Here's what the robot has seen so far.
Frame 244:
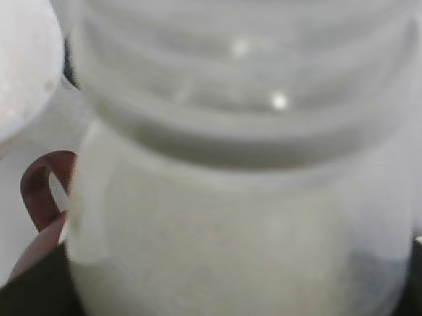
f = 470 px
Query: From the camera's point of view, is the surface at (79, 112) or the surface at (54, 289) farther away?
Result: the surface at (79, 112)
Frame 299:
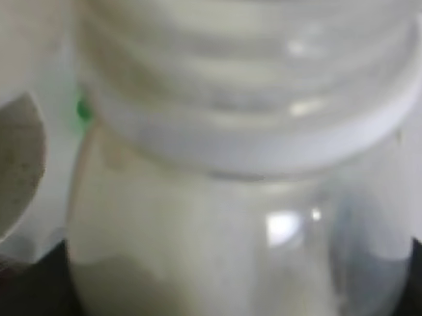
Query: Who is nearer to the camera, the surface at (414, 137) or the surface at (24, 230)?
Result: the surface at (24, 230)
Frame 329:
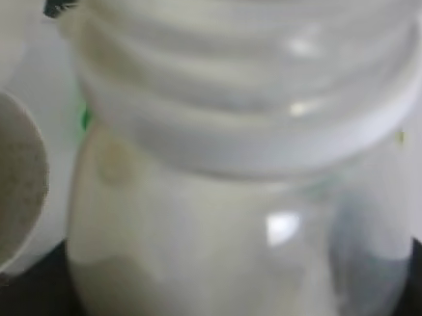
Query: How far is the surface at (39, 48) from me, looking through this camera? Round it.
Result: about 34 centimeters
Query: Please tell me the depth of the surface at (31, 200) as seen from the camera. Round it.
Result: about 21 centimeters
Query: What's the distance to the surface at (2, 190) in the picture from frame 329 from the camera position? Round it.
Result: about 22 centimeters
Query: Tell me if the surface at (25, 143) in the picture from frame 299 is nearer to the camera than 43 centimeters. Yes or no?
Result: yes
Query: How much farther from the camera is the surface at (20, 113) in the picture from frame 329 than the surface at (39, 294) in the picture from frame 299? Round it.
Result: 13 centimeters
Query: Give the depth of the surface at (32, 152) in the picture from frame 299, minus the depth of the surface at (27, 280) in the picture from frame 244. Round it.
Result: 13 centimeters
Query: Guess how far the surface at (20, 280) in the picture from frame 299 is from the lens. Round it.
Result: about 8 centimeters
